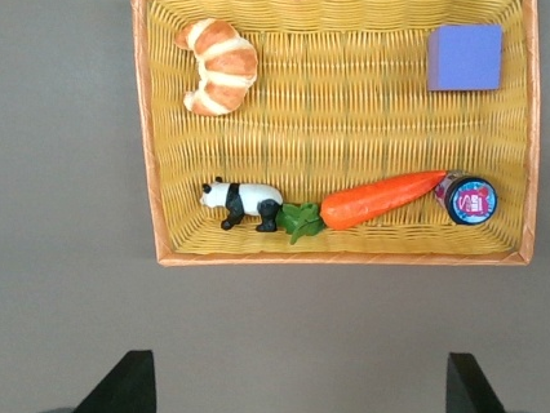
From the look of it, the surface at (x=434, y=16) is 50.0 cm from the camera.
The surface at (x=52, y=351) and the surface at (x=440, y=121) differ in depth, and the closer of them is the surface at (x=440, y=121).
In this image, the depth of the surface at (x=10, y=128) is roughly 60.2 cm.
The surface at (x=440, y=121) and the surface at (x=54, y=216) are 45.7 cm apart.
From the lens, the surface at (x=119, y=235) is about 60.9 cm away.
Along the camera's viewing axis, the surface at (x=54, y=216) is 61.4 cm out.
From the viewpoint of this photo, the surface at (x=8, y=364) is 65.6 cm away.
